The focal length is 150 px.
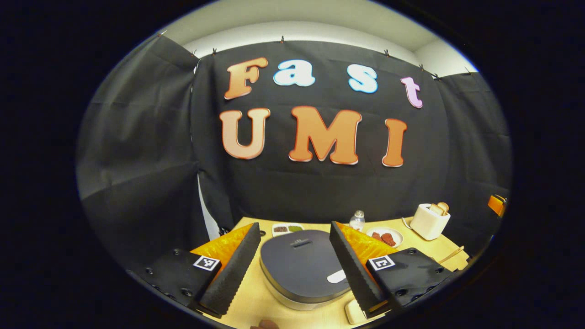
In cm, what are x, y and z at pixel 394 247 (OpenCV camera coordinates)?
(44.1, 39.7, 41.3)

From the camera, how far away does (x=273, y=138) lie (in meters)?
0.742

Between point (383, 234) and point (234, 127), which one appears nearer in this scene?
point (383, 234)

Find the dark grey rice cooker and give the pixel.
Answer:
(301, 269)

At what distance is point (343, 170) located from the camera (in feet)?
2.376

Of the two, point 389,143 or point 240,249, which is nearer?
point 240,249

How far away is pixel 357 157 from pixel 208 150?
932 millimetres

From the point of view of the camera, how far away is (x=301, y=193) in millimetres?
775

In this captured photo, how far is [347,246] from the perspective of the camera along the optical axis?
0.091 meters

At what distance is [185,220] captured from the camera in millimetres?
686

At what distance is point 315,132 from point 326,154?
0.134 metres

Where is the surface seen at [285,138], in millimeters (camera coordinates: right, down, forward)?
(-30, -162, 729)

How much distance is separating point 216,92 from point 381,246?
1087 mm

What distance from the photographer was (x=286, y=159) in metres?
0.750

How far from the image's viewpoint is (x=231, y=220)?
40.09 inches

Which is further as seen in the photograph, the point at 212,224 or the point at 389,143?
the point at 212,224

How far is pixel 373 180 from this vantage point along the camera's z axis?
0.718 m

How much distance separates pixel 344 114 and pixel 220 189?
971mm
